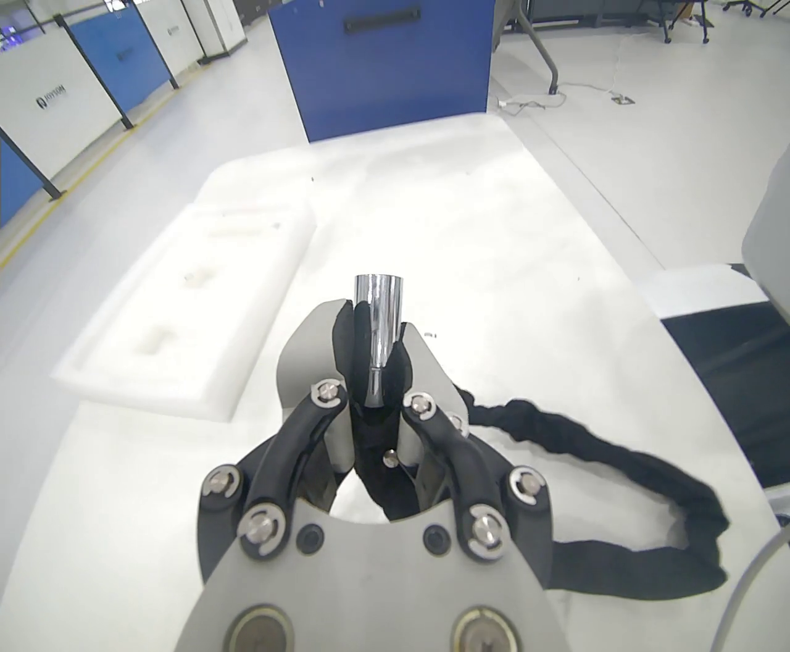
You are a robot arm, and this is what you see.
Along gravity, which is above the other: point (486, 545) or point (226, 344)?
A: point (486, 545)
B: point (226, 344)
A
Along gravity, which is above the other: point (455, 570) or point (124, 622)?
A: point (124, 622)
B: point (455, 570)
B
